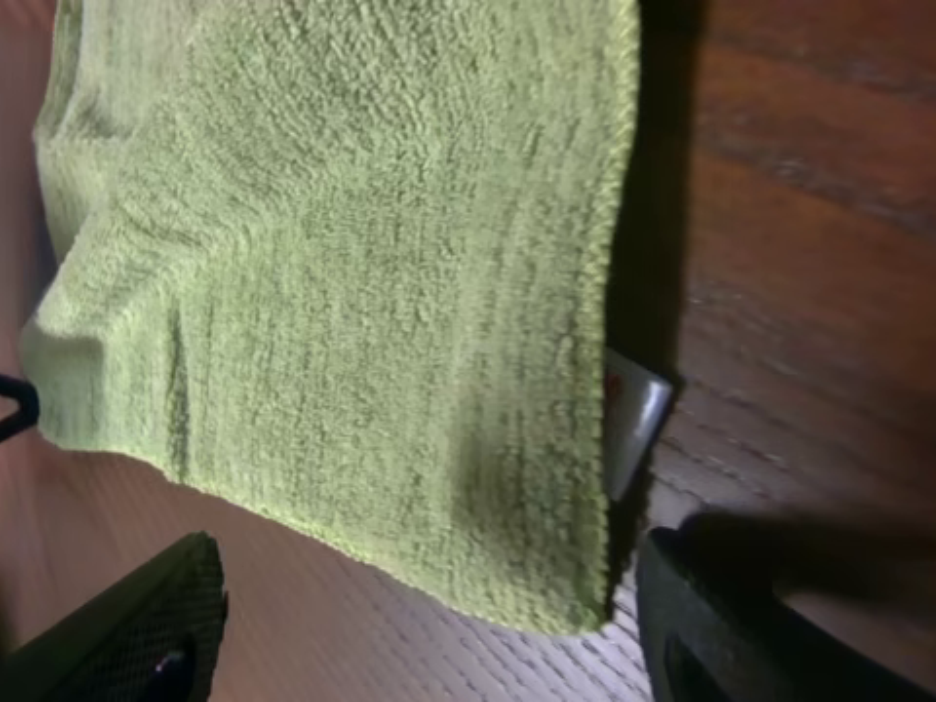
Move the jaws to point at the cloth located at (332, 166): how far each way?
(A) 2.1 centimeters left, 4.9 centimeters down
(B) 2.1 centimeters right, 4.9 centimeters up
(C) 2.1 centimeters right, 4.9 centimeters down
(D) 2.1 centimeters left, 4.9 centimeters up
D
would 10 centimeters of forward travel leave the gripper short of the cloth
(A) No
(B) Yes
A
